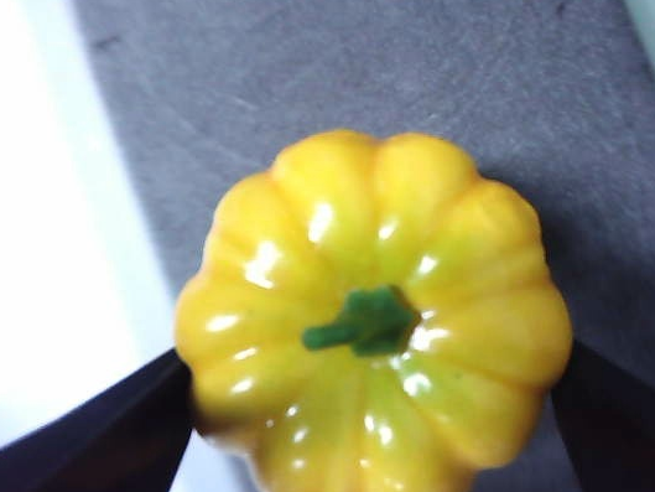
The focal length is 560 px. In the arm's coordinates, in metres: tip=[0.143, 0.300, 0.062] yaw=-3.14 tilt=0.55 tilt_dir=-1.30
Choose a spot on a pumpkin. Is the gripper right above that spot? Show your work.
Pumpkin: at (372, 319)
Spot straight below the gripper: (378, 352)
Gap right in the image ≈ 0.004 m
Gap up in the image ≈ 0.008 m
Image right, in the arm's axes = (cos(yaw), sin(yaw)) = (cos(-3.14), sin(-3.14)) = (-1.000, -0.002)
Image up, in the arm's axes = (-sin(yaw), cos(yaw)) = (0.002, -1.000)
Move = gap right · image right + gap up · image up = 0.004 · (-1.000, -0.002) + 0.008 · (0.002, -1.000) = (-0.004, -0.008) m
New position = tip + move = (0.143, 0.300) + (-0.004, -0.008) = (0.139, 0.292) m
Length of the move = √((-0.004)² + (-0.008)²) = 0.009 m
Lined up (within 0.02 m)? 0.009 < 0.02, so yes
